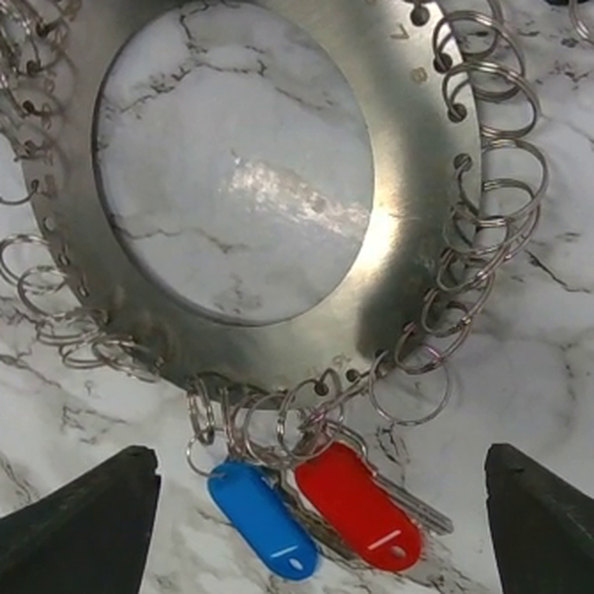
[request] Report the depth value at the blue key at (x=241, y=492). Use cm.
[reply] 22.7 centimetres
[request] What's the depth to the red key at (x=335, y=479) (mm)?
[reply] 211 millimetres
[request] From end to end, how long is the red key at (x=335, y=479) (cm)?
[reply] 4.5 centimetres
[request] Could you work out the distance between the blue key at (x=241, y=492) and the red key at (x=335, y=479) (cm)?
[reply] 3.6 centimetres
